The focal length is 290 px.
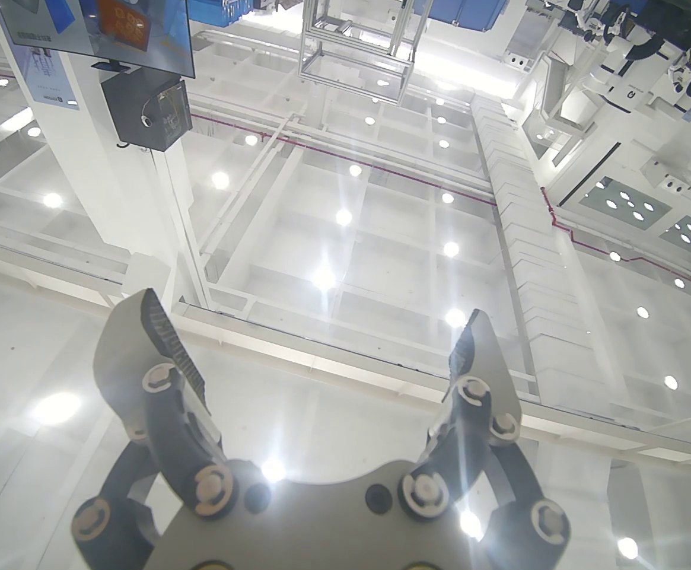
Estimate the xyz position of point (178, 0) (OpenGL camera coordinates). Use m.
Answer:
(-0.607, 1.048, -0.947)

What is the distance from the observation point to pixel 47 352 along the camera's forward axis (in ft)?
8.041

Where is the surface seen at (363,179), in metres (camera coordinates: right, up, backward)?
(0.284, 1.702, -4.670)

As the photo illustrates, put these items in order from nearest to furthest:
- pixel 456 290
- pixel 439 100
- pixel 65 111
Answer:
pixel 65 111
pixel 456 290
pixel 439 100

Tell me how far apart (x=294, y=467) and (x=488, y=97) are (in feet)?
24.944

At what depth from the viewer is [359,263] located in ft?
12.475

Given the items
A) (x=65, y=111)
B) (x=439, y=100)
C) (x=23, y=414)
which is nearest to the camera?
(x=65, y=111)

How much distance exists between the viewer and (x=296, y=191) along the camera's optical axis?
4324 millimetres

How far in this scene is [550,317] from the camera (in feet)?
10.256

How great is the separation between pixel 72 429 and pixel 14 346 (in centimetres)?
114.9

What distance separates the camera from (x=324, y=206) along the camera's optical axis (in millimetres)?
4212

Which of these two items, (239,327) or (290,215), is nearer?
(239,327)

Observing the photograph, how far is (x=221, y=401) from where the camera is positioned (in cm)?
268.8

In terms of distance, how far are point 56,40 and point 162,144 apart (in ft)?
1.754

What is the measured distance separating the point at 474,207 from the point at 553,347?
2.930 m

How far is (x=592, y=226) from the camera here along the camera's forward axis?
203.53 inches

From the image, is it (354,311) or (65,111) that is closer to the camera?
(65,111)

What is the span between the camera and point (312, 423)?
107.18 inches

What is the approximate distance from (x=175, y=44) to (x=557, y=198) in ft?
19.969

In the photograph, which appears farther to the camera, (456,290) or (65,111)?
(456,290)

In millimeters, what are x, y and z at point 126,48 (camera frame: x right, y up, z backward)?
(-861, 938, -1009)

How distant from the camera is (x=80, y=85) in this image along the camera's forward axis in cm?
111.6

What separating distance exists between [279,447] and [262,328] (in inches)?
44.87
